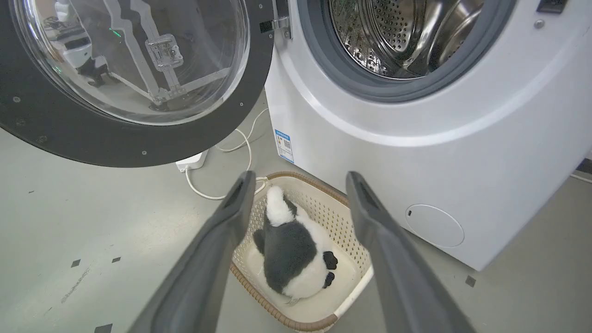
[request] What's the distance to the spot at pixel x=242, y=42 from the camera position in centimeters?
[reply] 45.1
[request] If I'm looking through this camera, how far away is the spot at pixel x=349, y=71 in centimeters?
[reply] 45.1
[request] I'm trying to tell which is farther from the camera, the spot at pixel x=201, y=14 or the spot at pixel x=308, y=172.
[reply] spot at pixel x=308, y=172
